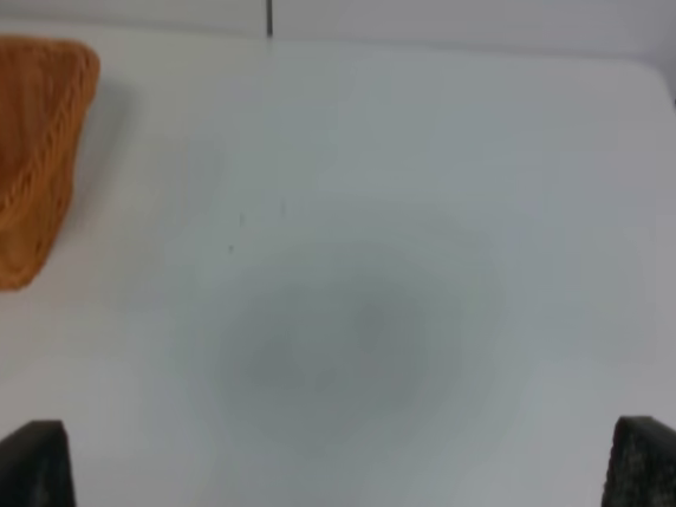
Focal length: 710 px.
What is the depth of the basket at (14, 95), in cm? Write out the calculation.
Actual size ~ 17.6 cm
Edges: (18, 38), (18, 287)
Apparent size = 287 - 38 = 249 px
Depth = focal length * actual size / apparent size = 710 * 17.6 / 249 = 50.2 cm
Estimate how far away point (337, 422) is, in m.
0.419
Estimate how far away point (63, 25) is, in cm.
72.3
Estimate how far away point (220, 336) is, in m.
0.461
